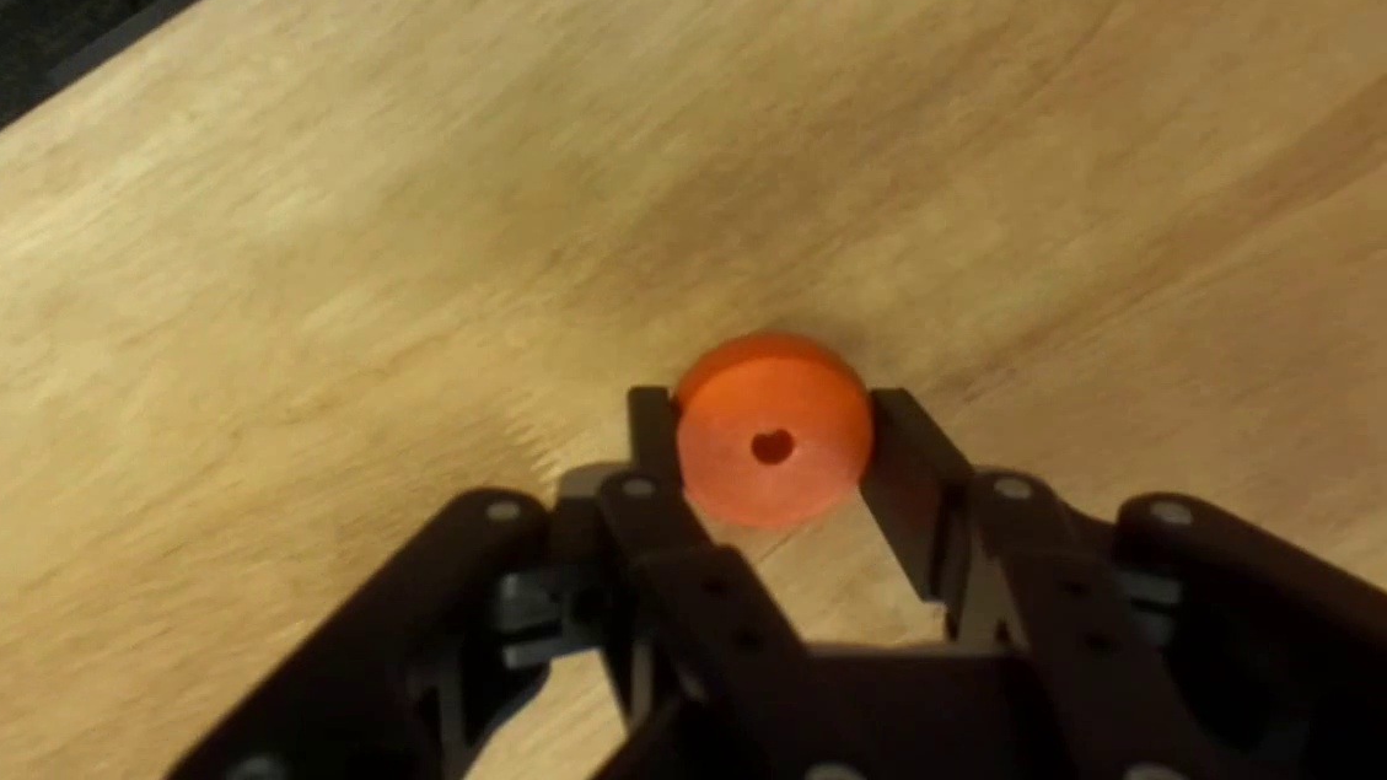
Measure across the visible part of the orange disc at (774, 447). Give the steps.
True size: about 3.6 cm
Edges: (772, 333), (777, 525)
Apparent size = sqrt((777 - 772)^2 + (525 - 333)^2) = 192 px
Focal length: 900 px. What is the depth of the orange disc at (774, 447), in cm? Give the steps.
Depth = focal length * true size / apparent size = 900 * 3.6 / 192 = 16.9 cm
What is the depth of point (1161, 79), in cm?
18.0
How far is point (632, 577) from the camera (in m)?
0.105
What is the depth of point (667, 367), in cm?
18.8
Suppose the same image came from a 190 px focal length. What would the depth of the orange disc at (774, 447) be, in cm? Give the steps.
Depth = focal length * true size / apparent size = 190 * 3.6 / 192 = 3.6 cm
